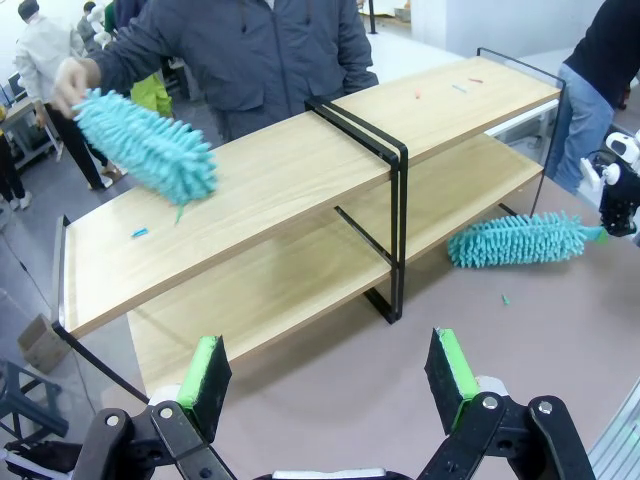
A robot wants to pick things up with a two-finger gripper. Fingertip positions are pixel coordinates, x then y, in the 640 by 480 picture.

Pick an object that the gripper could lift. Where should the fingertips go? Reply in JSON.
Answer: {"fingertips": [[322, 133], [370, 117]]}

